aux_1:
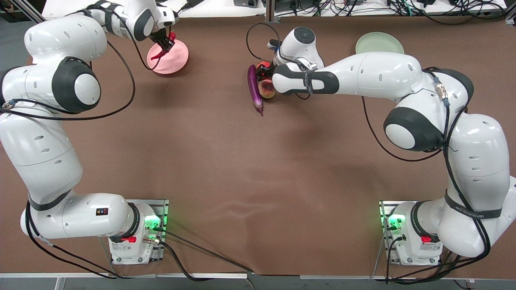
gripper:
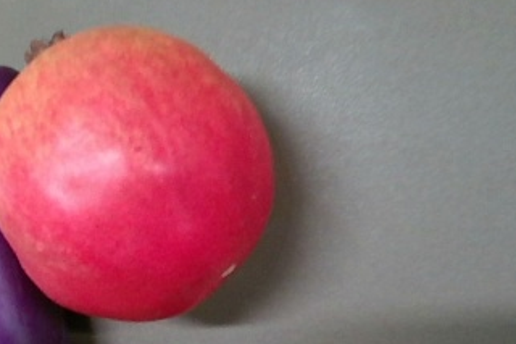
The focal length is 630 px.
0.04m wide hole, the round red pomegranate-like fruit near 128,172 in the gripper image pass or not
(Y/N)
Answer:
N
